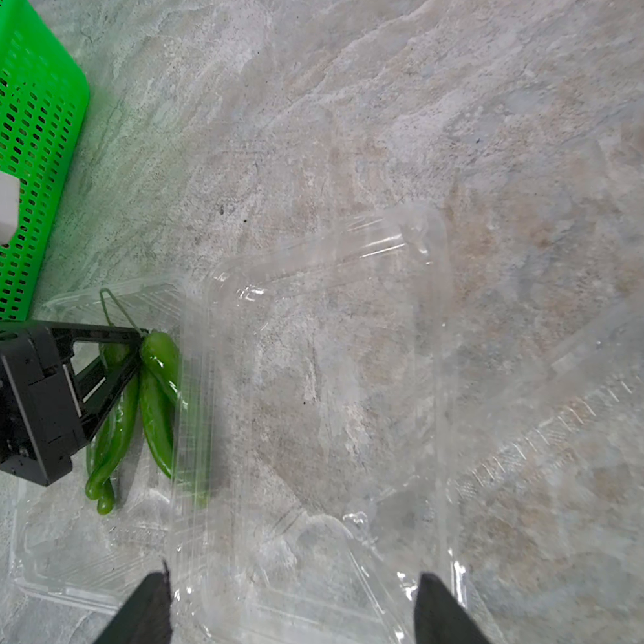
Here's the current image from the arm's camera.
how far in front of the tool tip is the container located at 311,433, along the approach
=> 14.7 cm
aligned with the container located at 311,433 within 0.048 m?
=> no
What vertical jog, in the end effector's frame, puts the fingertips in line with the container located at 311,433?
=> down by 6.9 cm
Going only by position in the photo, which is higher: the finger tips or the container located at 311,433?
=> the container located at 311,433
